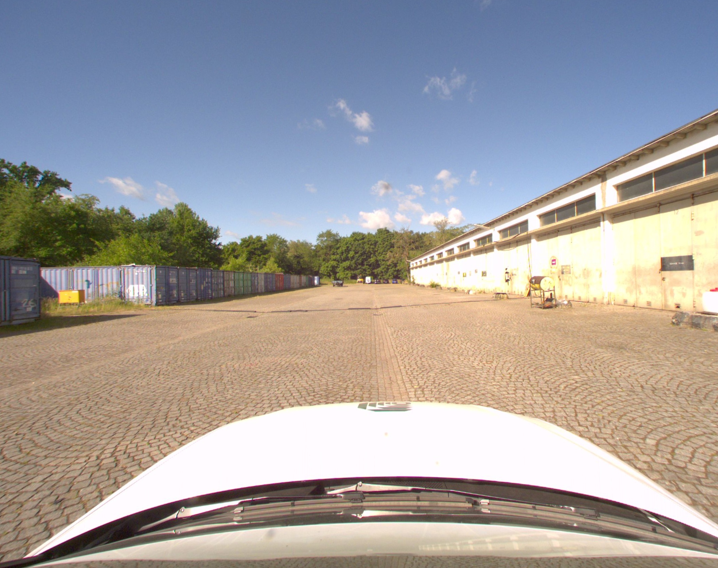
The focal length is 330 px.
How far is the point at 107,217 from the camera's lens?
150ft

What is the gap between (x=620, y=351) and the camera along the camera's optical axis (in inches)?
220

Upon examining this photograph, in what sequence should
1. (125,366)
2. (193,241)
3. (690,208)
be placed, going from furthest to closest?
(193,241)
(690,208)
(125,366)

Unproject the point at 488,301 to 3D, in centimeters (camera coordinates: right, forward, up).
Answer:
(690, 1677, -94)

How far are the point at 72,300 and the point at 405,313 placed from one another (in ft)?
63.1

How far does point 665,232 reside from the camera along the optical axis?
10.2 m

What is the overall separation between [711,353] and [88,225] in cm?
5215

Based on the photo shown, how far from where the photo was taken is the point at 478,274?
29518 mm

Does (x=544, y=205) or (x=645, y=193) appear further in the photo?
(x=544, y=205)

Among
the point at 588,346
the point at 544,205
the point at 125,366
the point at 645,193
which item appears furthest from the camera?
the point at 544,205

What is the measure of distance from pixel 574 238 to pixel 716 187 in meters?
6.54

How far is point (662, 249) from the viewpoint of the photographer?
1040cm

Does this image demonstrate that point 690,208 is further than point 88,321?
No

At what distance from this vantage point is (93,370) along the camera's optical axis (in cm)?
655

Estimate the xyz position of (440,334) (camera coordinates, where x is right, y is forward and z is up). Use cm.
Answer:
(221, 863, -133)

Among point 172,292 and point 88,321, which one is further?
point 172,292

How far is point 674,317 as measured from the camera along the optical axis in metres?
7.61

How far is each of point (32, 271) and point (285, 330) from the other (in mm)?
11069

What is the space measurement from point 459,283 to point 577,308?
24.8m

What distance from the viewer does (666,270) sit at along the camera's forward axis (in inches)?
405

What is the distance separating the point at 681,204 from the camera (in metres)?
9.65

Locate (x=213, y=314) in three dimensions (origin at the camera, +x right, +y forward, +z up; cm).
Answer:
(-716, 1670, -150)

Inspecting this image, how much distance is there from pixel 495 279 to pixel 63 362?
80.7ft
